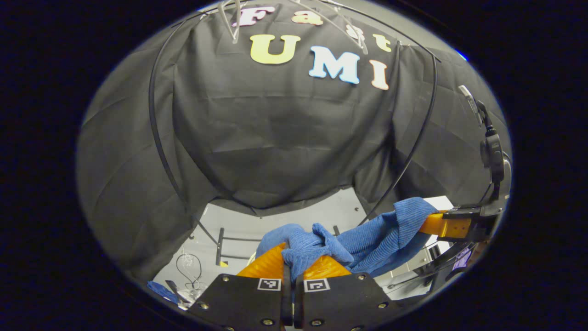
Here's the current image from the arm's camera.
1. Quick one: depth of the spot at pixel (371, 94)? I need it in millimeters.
851 millimeters
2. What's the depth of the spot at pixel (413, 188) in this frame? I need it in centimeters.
92.1 centimeters
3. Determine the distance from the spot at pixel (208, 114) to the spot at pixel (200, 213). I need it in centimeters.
75.2 centimeters
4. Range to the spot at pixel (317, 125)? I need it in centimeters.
88.8 centimeters
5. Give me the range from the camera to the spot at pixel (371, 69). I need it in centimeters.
72.6 centimeters
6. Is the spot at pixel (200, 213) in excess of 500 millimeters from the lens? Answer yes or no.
yes
